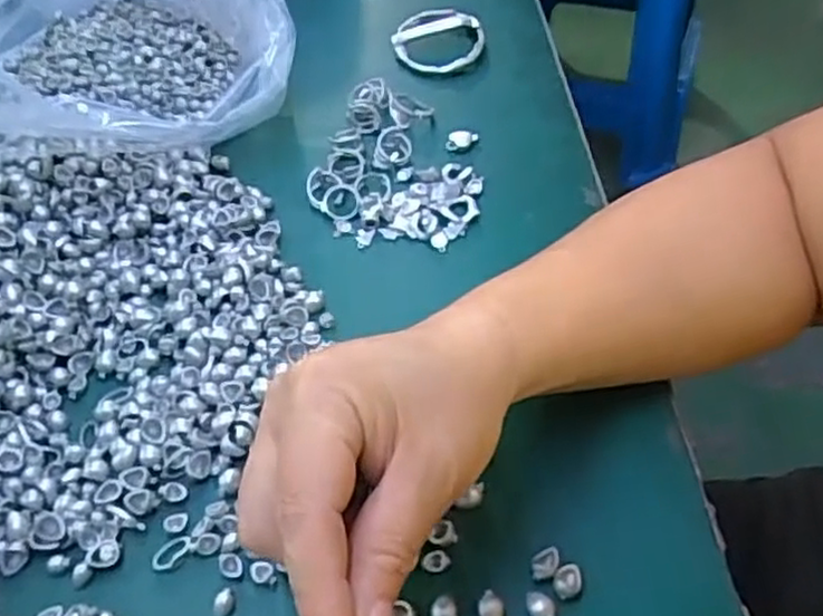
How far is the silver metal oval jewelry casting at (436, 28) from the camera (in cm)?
51.2
